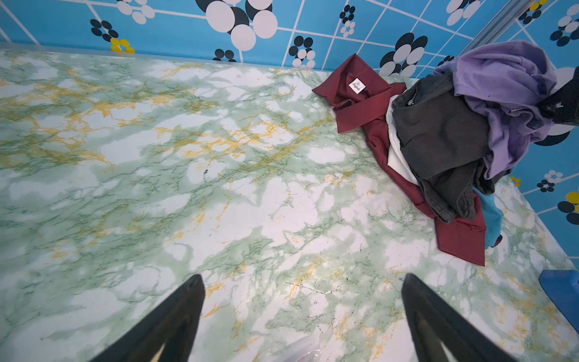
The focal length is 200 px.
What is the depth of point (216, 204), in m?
0.316
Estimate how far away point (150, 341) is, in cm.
6.5
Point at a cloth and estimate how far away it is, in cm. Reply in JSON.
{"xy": [503, 76], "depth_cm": 34.3}
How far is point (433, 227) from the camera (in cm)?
41.7
